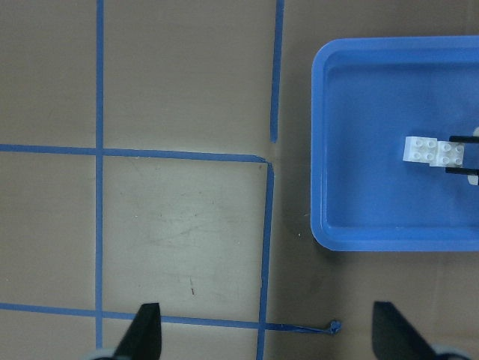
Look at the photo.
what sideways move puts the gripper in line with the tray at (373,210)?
Around 16.6 cm to the right.
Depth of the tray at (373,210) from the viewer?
Its depth is about 47.3 cm.
